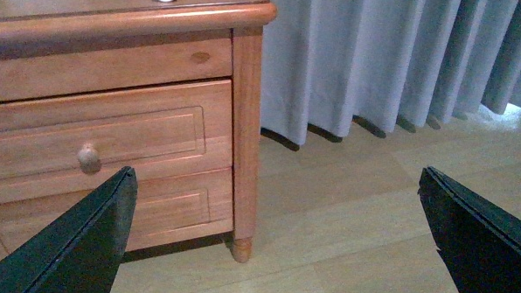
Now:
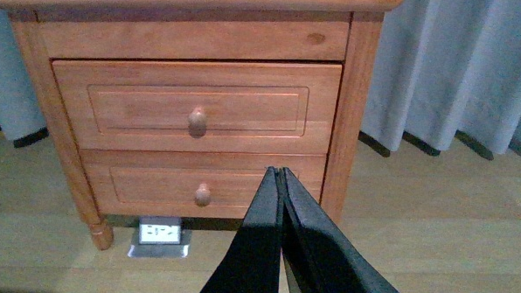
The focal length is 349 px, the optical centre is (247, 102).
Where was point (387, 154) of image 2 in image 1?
[296, 148]
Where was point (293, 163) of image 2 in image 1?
[201, 182]
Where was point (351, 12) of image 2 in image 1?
[231, 29]
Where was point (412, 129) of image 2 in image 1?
[315, 120]
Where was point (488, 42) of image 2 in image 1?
[367, 34]
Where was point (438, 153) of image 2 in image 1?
[340, 140]
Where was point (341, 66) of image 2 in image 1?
[230, 81]
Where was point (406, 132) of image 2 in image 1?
[310, 124]
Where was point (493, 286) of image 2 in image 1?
[395, 253]
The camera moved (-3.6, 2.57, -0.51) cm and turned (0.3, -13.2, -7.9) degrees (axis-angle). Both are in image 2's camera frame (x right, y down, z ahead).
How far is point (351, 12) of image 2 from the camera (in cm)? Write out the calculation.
Match in image 1: (231, 29)
Lens distortion: small
With the camera's turn undone = (231, 29) rotated by (-0.3, 13.2, 7.9) degrees = (322, 34)
Parallax in x = 322 - 351 = -29 px
Pixels from centre = 322 - 247 = 75 px
Depth = (focal length * move right - pixels from centre * move ahead) / parallax = (349 * (-3.6) - 75 * (-0.51)) / (-29) = (-1256.4 - (-38.25)) / (-29) = -1218.15 / (-29) = 42.0 cm
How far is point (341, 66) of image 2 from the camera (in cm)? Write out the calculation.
Match in image 1: (230, 81)
Lens distortion: small
With the camera's turn undone = (230, 81) rotated by (-0.3, 13.2, 7.9) degrees = (314, 86)
Parallax in x = 314 - 341 = -27 px
Pixels from centre = 314 - 247 = 67 px
Depth = (focal length * move right - pixels from centre * move ahead) / parallax = (349 * (-3.6) - 67 * (-0.51)) / (-27) = (-1256.4 - (-34.17)) / (-27) = -1222.23 / (-27) = 45.3 cm
